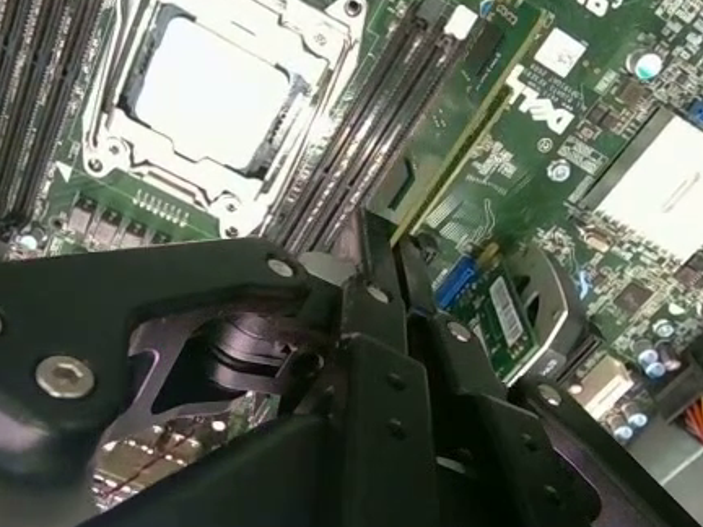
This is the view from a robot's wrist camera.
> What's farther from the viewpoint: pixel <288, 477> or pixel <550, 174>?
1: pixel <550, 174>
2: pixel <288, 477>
1: pixel <550, 174>
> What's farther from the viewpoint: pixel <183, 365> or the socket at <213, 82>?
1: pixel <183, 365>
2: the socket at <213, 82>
2: the socket at <213, 82>
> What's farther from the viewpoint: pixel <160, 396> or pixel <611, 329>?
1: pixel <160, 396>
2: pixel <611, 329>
2: pixel <611, 329>
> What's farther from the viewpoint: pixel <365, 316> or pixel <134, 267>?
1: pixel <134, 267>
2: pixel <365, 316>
2: pixel <365, 316>
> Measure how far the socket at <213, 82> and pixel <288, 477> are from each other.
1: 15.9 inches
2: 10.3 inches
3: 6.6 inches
3: 6.6 inches
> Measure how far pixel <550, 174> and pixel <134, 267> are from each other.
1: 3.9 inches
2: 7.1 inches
2: 7.1 inches
